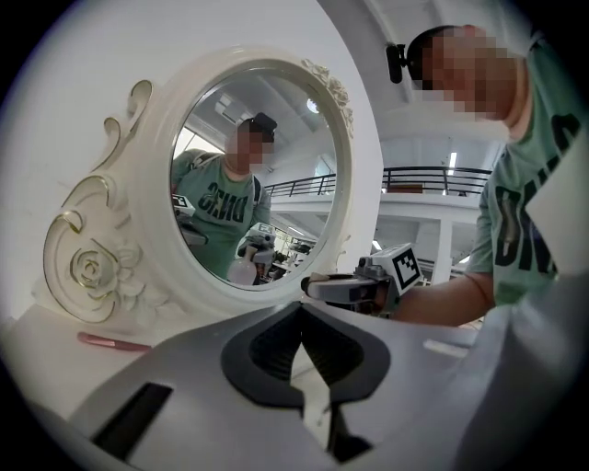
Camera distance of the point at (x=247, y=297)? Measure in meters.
0.23 meters

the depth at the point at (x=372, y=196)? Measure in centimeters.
76 centimeters

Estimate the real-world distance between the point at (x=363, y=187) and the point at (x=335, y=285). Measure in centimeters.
57 centimeters

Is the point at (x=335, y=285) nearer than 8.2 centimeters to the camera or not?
No

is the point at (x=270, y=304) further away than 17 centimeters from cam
Yes

